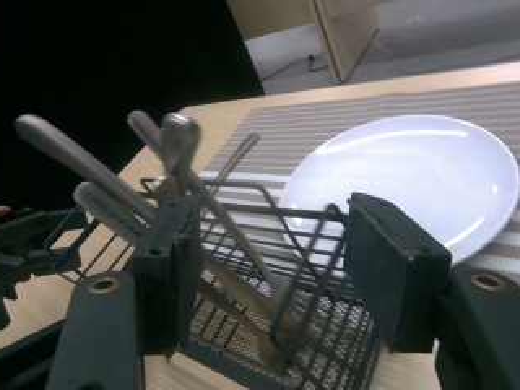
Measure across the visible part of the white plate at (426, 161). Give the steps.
Actual span ≈ 19.4 cm
Edge pixels: (320, 146), (514, 210)
Span in pixels = sqrt((514 - 320)^2 + (210 - 146)^2) = 204 px
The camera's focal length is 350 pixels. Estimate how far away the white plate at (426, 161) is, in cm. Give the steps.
Distance from the camera = focal length * actual span / span in pixels = 350 * 19.4 / 204 = 33.3 cm
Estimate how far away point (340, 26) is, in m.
1.727
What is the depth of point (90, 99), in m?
1.329
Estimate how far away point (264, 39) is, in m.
2.758
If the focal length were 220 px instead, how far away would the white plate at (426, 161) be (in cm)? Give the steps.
Distance from the camera = focal length * actual span / span in pixels = 220 * 19.4 / 204 = 20.9 cm
